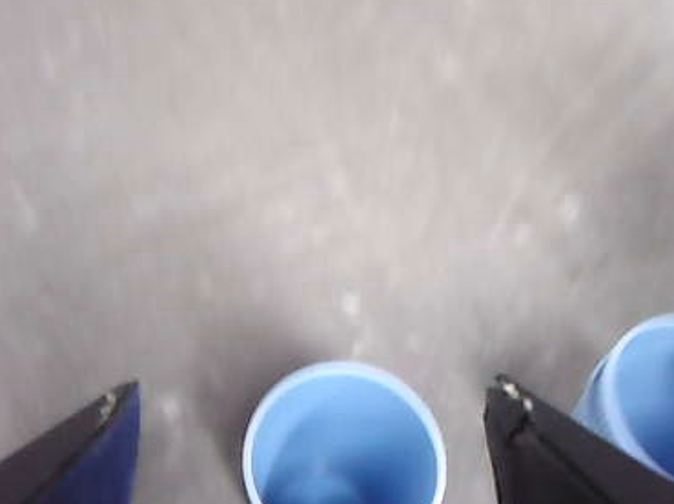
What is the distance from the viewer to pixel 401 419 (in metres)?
0.369

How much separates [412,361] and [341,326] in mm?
47

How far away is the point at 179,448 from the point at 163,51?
30.4cm

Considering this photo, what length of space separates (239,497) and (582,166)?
0.333 meters

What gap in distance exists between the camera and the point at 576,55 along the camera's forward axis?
65.5 cm

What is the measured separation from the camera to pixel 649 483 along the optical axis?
9.6 cm

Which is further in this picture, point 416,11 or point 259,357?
point 416,11

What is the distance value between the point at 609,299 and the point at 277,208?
0.221m

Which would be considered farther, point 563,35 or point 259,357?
point 563,35

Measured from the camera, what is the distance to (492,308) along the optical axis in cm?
52.0

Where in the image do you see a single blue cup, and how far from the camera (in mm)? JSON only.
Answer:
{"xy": [343, 466], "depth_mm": 433}

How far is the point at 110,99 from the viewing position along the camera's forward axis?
578 millimetres

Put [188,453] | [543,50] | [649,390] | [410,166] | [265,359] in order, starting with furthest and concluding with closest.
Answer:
1. [543,50]
2. [410,166]
3. [265,359]
4. [188,453]
5. [649,390]

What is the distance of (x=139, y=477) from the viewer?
437 millimetres

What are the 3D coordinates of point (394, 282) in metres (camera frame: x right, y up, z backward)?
(0.036, -0.020, -0.522)

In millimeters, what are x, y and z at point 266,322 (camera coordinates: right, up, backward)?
(-42, -43, -496)

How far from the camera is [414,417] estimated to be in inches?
14.15

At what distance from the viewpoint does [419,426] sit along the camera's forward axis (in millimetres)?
358
